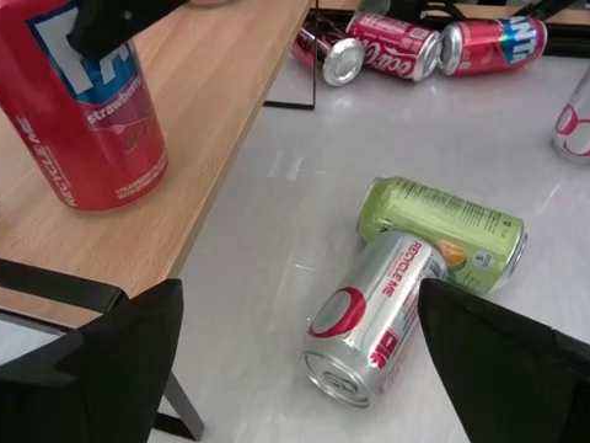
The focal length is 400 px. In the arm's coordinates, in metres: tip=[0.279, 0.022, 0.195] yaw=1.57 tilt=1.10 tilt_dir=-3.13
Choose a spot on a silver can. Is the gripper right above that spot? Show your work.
Silver can: at (374, 321)
Going straight down, the gripper lands: below the picture
Gap right in the picture ≈ 0.057 m
Gap up in the picture ≈ 0.066 m
Picture right, in the arm's axes = (cos(yaw), sin(yaw)) = (cos(1.57), sin(1.57)) = (0.001, 1.000)
Picture up, in the arm's axes = (-sin(yaw), cos(yaw)) = (-1.000, 0.001)
Move = gap right × picture right + gap up × picture up = 0.057 × (0.001, 1.000) + 0.066 × (-1.000, 0.001) = (-0.066, 0.057) m
Target = tip + move = (0.279, 0.022) + (-0.066, 0.057) = (0.213, 0.079) m
Distance to move = √((-0.066)² + 0.057²) = 0.087 m
Lined up (within 0.02 m)? 0.087 ≥ 0.02, so no
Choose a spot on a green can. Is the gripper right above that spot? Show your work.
Green can: at (441, 228)
Going straight down, the gripper lands: below the picture
Gap right in the picture ≈ 0.125 m
Gap up in the picture ≈ 0.146 m
Picture right, in the arm's axes = (cos(yaw), sin(yaw)) = (cos(1.57), sin(1.57)) = (0.001, 1.000)
Picture up, in the arm's axes = (-sin(yaw), cos(yaw)) = (-1.000, 0.001)
Move = gap right × picture right + gap up × picture up = 0.125 × (0.001, 1.000) + 0.146 × (-1.000, 0.001) = (-0.146, 0.125) m
Target = tip + move = (0.279, 0.022) + (-0.146, 0.125) = (0.133, 0.147) m
Distance to move = √((-0.146)² + 0.125²) = 0.192 m
Lined up (within 0.02 m)? 0.192 ≥ 0.02, so no
